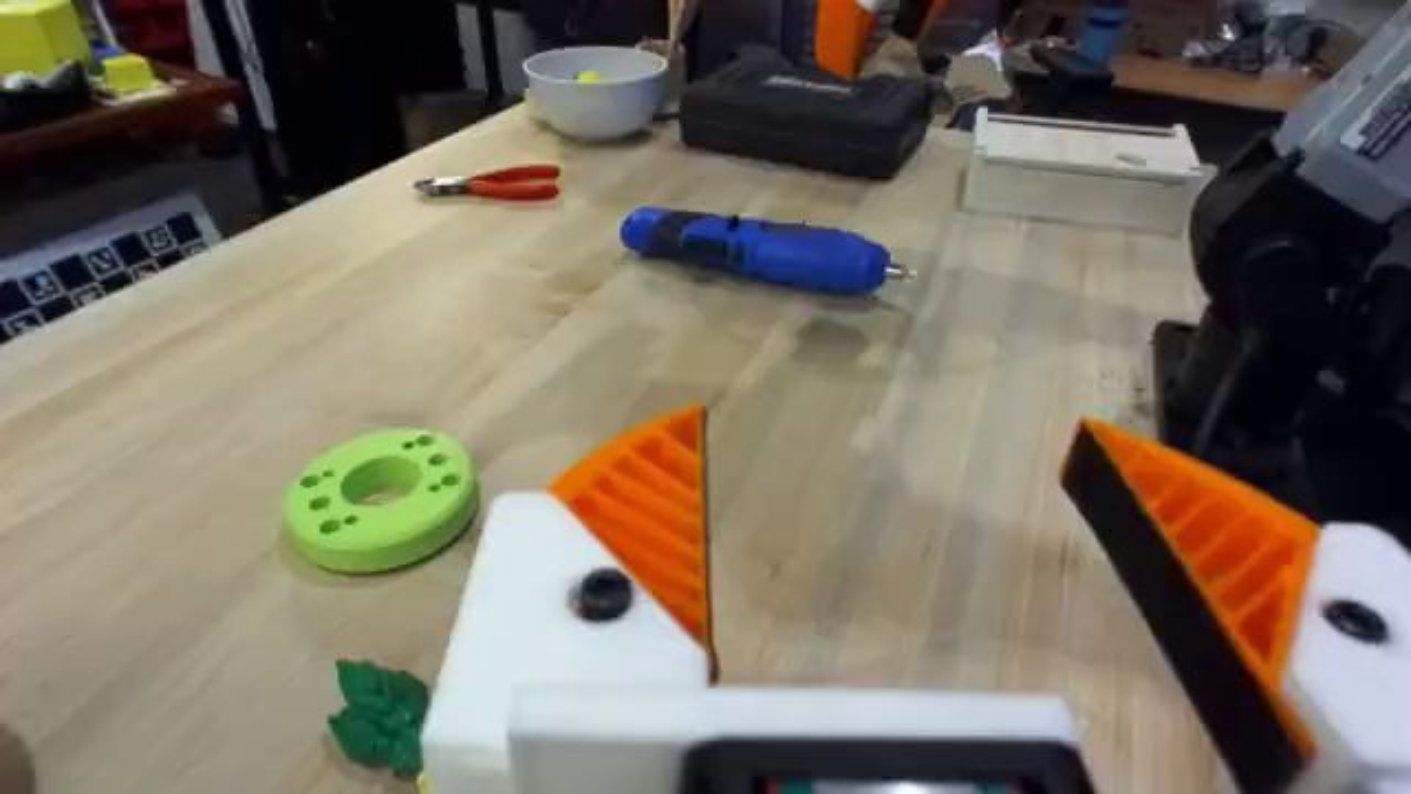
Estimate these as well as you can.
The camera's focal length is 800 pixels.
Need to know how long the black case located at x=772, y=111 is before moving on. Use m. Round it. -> 0.25 metres
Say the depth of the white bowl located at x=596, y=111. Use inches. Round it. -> 32 inches
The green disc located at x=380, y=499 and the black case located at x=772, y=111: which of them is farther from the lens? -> The black case
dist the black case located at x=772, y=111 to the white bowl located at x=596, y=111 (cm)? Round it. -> 18 centimetres
